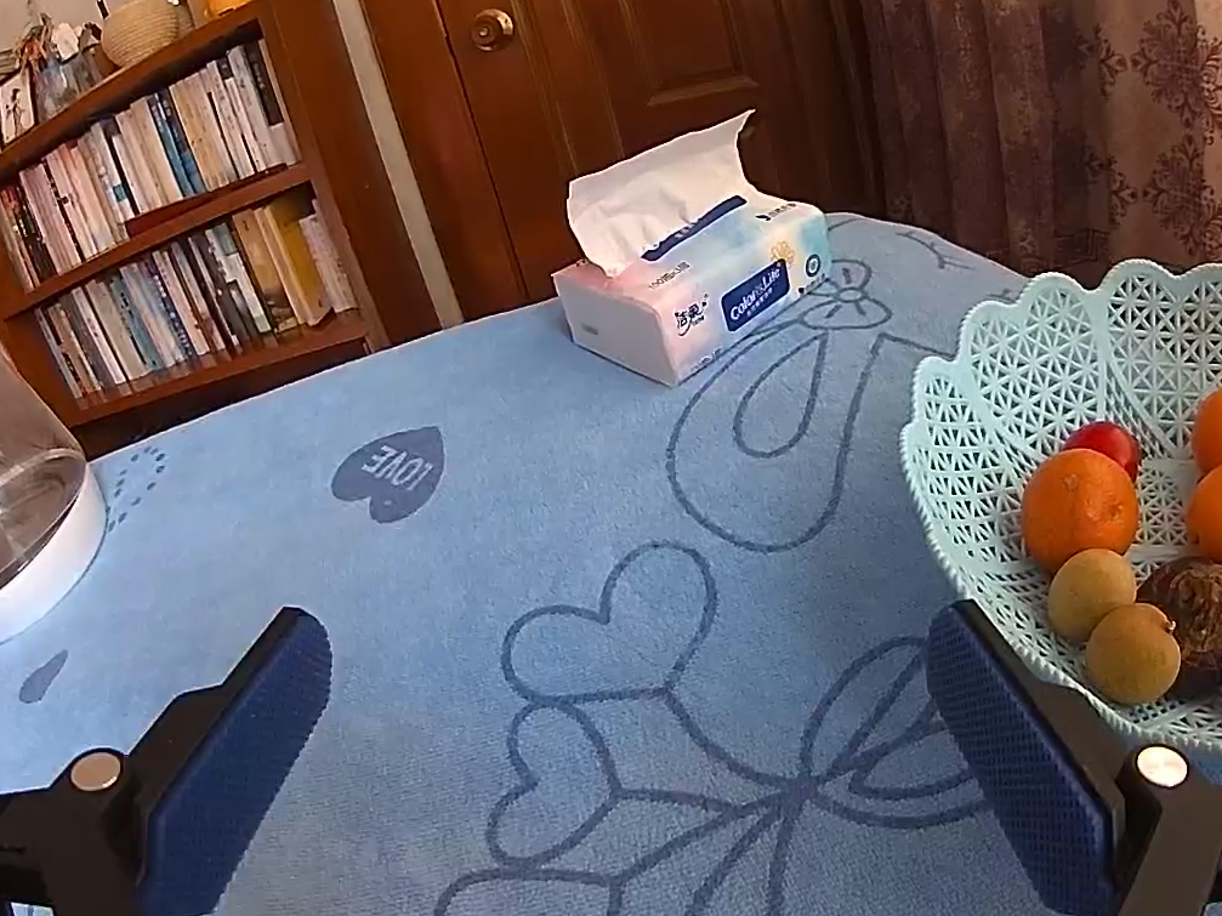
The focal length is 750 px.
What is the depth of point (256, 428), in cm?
42.6
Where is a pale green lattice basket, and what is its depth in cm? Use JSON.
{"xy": [1097, 351], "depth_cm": 24.8}
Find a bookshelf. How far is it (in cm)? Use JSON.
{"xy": [151, 229], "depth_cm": 103.6}
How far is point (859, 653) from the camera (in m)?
0.206
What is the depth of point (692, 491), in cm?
28.6
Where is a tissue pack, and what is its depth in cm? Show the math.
Location: (697, 290)
Endpoints: (620, 161), (738, 338)
Span in pixels = √((738 − 620)² + (338 − 161)²) = 213 px
Physical span ≈ 10.6 cm
Distance from the camera = focal length × physical span ÷ span in pixels = 750 × 10.6 ÷ 213 = 37.3 cm
